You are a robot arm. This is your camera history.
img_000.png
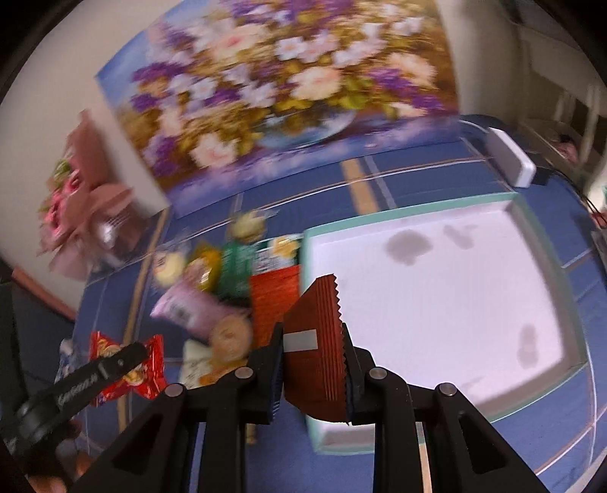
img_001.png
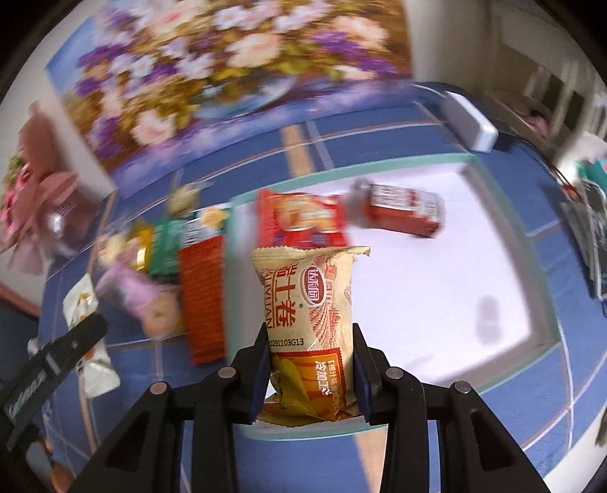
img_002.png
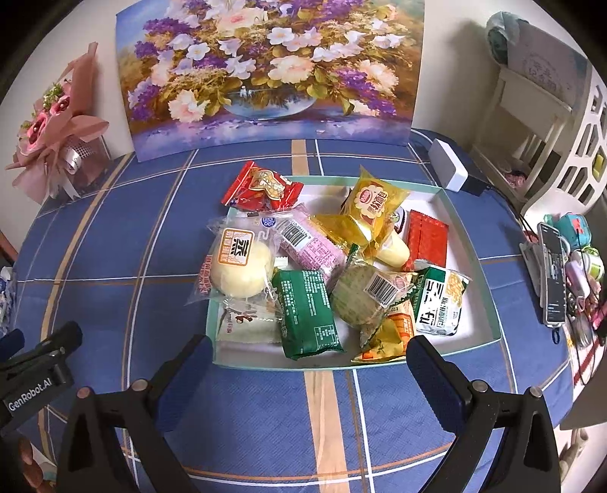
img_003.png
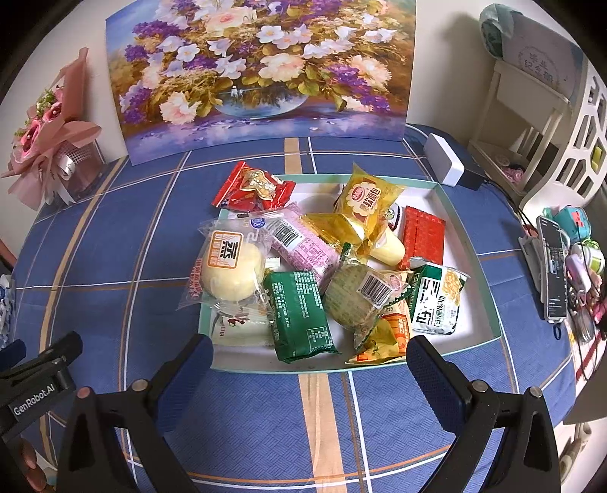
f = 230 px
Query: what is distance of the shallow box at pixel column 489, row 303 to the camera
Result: 19.6 centimetres, roughly.
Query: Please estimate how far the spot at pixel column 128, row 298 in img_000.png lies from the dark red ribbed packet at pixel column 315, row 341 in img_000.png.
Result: Straight line: 46.6 centimetres.
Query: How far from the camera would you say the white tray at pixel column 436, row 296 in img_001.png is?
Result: Depth: 18.0 centimetres.
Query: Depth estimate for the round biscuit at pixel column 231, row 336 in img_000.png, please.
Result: Its depth is about 21.7 centimetres.
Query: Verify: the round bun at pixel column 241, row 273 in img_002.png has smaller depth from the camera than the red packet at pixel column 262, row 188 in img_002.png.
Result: Yes.
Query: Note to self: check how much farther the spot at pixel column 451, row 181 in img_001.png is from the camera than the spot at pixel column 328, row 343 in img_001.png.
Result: The spot at pixel column 451, row 181 in img_001.png is farther by 13.4 centimetres.
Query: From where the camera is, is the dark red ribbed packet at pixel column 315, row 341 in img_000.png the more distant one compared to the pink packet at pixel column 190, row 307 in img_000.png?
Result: No.
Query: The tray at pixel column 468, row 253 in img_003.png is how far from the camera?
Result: Maybe 23.6 centimetres.
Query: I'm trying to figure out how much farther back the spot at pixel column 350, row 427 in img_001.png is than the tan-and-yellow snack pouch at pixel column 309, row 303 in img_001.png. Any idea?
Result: Roughly 4.3 centimetres farther from the camera.
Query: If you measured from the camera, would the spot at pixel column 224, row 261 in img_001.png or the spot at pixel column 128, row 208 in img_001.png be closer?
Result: It looks like the spot at pixel column 224, row 261 in img_001.png is nearer.
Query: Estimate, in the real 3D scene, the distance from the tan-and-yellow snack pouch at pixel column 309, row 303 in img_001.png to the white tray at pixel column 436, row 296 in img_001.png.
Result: Roughly 14.1 centimetres.
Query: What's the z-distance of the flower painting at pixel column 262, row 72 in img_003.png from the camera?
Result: Maybe 29.1 centimetres.
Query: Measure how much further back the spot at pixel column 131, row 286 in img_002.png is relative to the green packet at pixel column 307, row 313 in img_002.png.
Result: Close to 4.4 centimetres.
